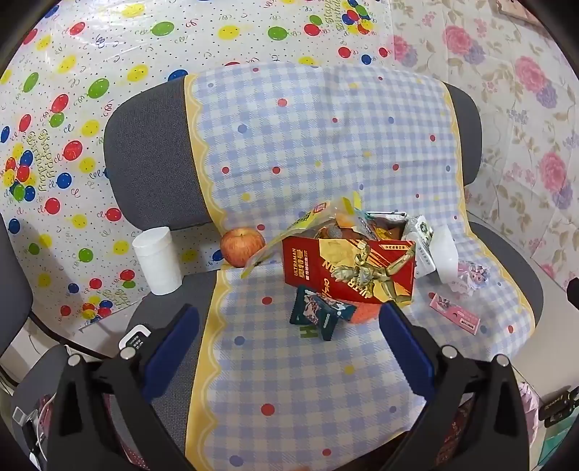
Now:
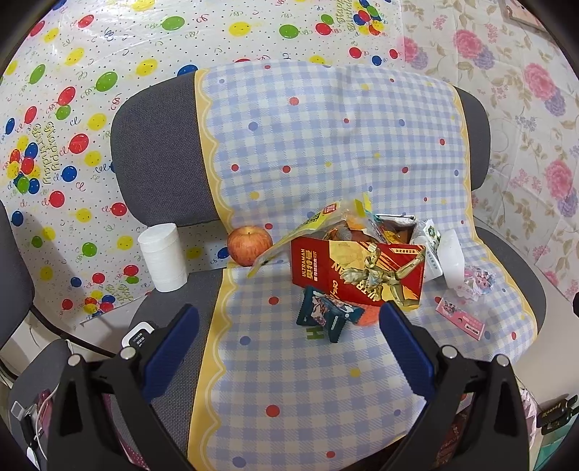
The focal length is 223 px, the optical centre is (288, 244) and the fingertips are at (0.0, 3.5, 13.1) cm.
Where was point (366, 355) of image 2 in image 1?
[359, 352]
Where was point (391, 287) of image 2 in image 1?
[382, 283]
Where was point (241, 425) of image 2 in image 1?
[238, 424]
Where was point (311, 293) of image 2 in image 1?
[303, 292]
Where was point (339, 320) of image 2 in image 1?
[331, 318]
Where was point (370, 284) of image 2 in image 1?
[361, 281]
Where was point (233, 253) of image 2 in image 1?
[227, 255]
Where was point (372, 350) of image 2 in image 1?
[366, 347]
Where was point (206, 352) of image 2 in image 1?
[201, 352]
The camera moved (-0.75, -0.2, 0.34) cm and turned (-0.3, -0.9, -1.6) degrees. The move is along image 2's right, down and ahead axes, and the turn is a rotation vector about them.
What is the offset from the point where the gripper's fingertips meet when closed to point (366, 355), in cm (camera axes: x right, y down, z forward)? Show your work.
In image 1: (359, 352)
Lens distortion: too large to triangulate
Estimated depth ≈ 23.6 cm
Right of the camera ≈ 9.4 cm
Down from the camera ≈ 13.5 cm
Offset = (right, down, depth) - fingertips = (9.4, 13.5, 23.6) - (0.0, 3.5, 13.1) = (9.4, 10.0, 10.5) cm
Would the fingertips close on that exact spot? no
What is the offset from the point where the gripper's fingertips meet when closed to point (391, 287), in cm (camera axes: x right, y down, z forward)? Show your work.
In image 1: (382, 283)
Lens distortion: small
Without the rotation = (382, 283) rotated by (0.3, 0.9, 1.6) degrees = (385, 285)
Shift in x = 385 - 391 = -6 px, too small to triangulate
Estimated depth ≈ 24.6 cm
Right of the camera ≈ 12.4 cm
Down from the camera ≈ 5.2 cm
Offset = (right, down, depth) - fingertips = (12.4, 5.2, 24.6) - (0.0, 3.5, 13.1) = (12.4, 1.7, 11.5) cm
Would the fingertips close on that exact spot? no
